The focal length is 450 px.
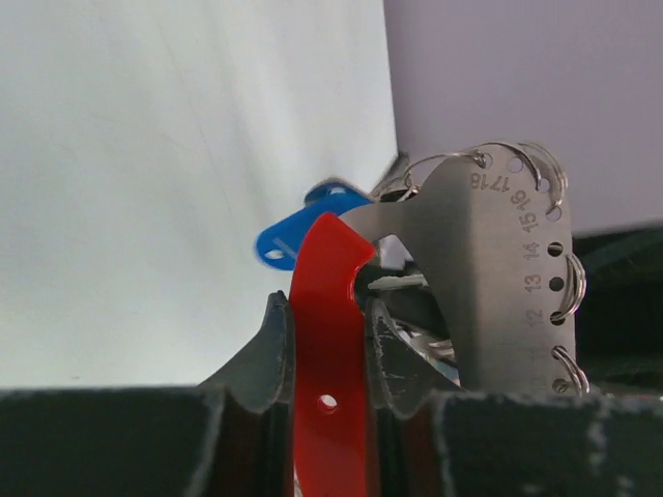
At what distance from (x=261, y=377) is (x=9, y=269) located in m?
0.18

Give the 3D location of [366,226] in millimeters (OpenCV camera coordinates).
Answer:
(11, -7, 139)

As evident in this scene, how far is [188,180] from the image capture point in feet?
1.01

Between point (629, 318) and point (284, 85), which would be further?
point (284, 85)

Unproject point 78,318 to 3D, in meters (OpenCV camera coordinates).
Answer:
(-0.136, 0.038, 0.241)

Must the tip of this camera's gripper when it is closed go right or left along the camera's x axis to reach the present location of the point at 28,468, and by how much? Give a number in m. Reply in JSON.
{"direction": "left", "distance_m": 0.023}

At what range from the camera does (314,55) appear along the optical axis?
1.476 feet

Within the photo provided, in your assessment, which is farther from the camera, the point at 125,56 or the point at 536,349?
the point at 125,56

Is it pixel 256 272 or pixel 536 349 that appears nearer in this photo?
pixel 536 349

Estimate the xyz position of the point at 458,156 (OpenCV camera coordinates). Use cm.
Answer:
(3.7, -2.7, 12.9)

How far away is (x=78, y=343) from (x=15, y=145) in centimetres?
10.5

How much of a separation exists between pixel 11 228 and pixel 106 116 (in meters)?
0.08

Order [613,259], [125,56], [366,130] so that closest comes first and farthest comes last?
[613,259] → [125,56] → [366,130]

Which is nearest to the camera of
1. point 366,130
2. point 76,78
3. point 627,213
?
point 76,78

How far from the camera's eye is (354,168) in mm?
581

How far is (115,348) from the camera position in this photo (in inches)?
10.43

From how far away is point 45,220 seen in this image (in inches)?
8.63

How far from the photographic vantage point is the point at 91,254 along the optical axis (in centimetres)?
24.4

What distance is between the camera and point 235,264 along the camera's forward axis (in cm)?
36.6

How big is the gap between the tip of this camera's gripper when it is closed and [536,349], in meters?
0.06

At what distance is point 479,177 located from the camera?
0.13 m

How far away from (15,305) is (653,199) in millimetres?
803

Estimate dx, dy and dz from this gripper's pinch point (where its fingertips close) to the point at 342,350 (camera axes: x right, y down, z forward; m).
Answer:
(0.001, 0.010, -0.024)

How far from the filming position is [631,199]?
687 millimetres

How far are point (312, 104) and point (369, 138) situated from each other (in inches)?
7.06

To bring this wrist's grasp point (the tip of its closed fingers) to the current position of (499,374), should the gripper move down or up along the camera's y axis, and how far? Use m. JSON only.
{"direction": "down", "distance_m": 0.019}

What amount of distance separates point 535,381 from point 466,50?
64.6 centimetres
